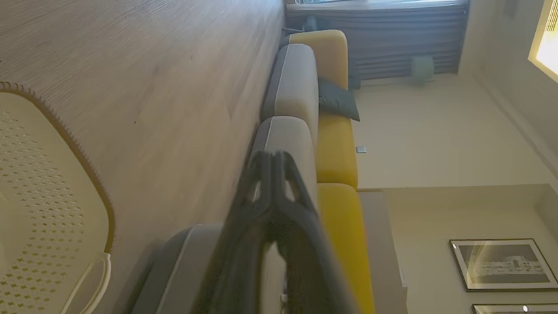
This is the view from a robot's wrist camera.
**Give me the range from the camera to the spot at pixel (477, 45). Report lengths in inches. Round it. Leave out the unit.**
154

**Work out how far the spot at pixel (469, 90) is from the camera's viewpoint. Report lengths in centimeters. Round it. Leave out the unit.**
388

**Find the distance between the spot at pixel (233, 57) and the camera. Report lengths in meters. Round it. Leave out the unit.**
1.62

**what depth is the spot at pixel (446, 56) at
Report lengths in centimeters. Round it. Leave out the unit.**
396

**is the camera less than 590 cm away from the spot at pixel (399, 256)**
yes

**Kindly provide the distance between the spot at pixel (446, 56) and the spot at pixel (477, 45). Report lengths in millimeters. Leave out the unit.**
419

